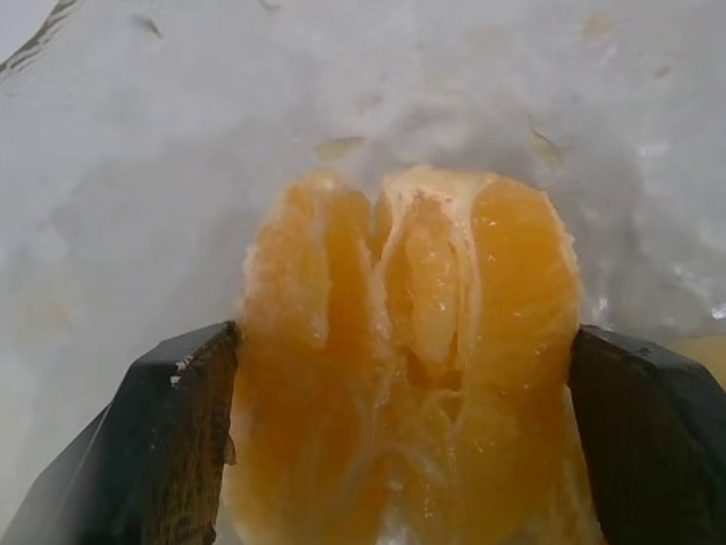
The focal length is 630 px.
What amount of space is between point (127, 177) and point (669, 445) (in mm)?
115

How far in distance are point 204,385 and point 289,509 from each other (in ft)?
0.09

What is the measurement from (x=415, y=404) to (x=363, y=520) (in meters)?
0.02

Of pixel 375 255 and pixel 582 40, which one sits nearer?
pixel 375 255

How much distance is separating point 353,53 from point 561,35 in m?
0.05

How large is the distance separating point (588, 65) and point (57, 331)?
12.5cm

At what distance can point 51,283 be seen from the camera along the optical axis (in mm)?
126

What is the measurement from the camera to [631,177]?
0.13 metres

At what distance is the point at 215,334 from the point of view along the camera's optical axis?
0.305 ft

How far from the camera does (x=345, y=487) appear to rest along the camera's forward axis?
0.09 metres

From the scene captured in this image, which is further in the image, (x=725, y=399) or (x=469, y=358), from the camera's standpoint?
(x=469, y=358)

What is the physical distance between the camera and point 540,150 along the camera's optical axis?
0.14 metres

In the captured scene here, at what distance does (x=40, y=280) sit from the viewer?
0.415 feet

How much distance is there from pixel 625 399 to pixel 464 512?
0.093 feet

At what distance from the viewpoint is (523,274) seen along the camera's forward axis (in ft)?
0.32

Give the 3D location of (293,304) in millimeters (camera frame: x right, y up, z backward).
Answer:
(-11, -5, -96)

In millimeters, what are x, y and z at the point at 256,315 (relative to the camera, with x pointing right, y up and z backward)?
(-17, -7, -98)

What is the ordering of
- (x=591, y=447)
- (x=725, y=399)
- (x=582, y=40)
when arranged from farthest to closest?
(x=582, y=40) > (x=591, y=447) > (x=725, y=399)

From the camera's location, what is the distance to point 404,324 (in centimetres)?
9.4

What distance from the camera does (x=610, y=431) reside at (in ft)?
0.28

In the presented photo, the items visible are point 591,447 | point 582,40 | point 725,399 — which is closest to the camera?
point 725,399

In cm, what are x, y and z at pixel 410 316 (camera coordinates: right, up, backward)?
(0.7, -0.7, -9.5)

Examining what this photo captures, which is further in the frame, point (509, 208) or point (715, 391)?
point (509, 208)
